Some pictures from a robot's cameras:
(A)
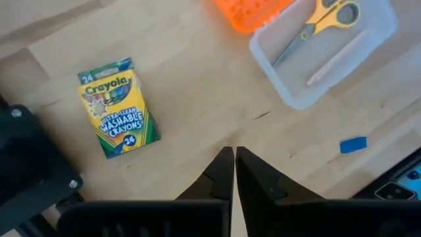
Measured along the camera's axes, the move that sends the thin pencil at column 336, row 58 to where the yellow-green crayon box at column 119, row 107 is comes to 311 mm to the left, 84 mm down and 82 mm back.
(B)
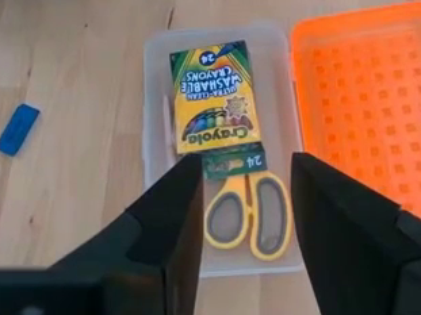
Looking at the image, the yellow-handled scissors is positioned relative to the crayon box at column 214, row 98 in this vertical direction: down.
